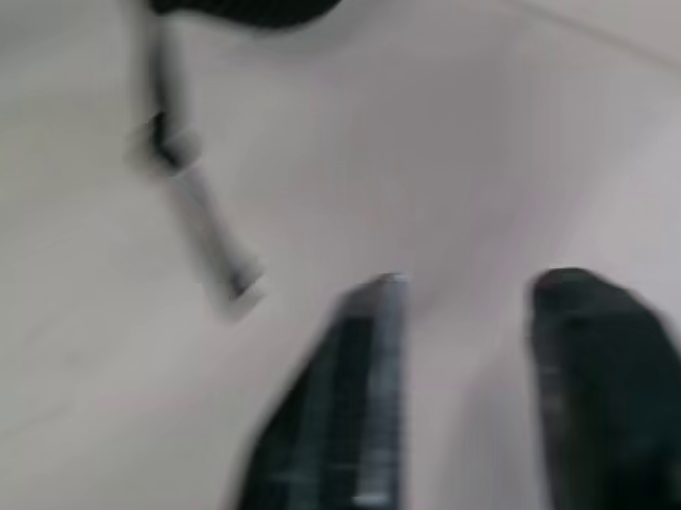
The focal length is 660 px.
(1) which is nearer, point (533, 40) or point (628, 307)
Solution: Point (628, 307).
(2) How far do you reckon point (671, 347) is from point (533, 40)? Say it as you would aloud.
Solution: Six inches.
(3) So how far away from us is point (671, 347) in this picture? Say it as you would aloud.
Solution: Three inches.
(4) Less than 5.9 inches between the lens and point (630, 300)? Yes or no?
Solution: Yes.
